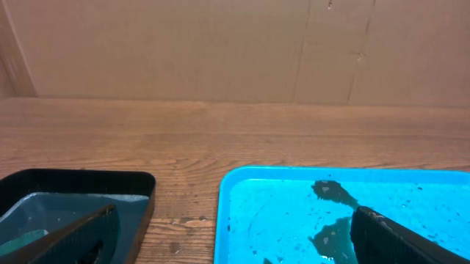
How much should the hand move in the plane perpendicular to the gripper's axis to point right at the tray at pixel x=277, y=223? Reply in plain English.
5.1 cm right and 15.4 cm down in the tool frame.
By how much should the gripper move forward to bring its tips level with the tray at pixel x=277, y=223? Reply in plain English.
It's 14.0 cm.
